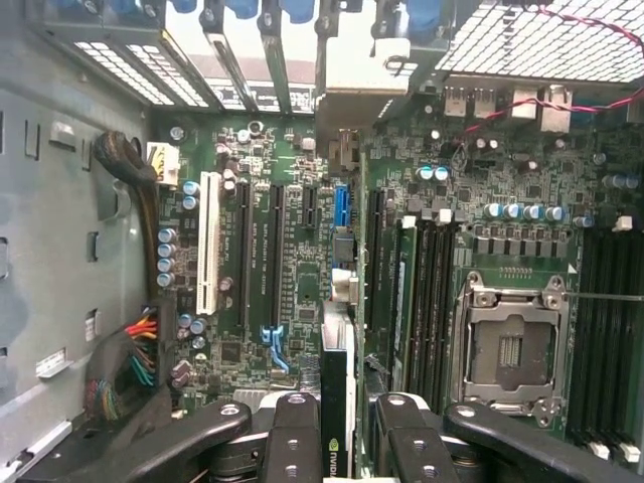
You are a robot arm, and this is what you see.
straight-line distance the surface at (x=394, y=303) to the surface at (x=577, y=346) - 12.7 cm
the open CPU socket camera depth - 25.8 cm
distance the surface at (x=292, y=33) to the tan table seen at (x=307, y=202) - Not found
